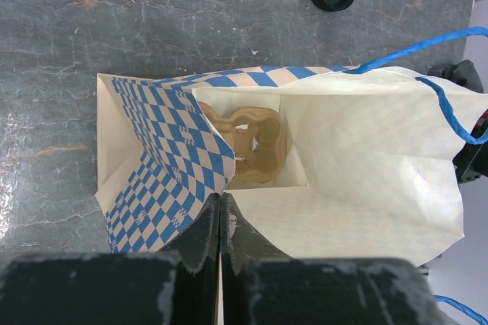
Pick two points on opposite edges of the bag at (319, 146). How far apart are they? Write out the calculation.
Real size ~ 37.1 cm
Edge pixels: (97, 146), (461, 146)
Size in the image = 461 - 97 = 364 px
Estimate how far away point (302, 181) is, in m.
0.412
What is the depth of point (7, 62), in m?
0.308
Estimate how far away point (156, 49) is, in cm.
37.8
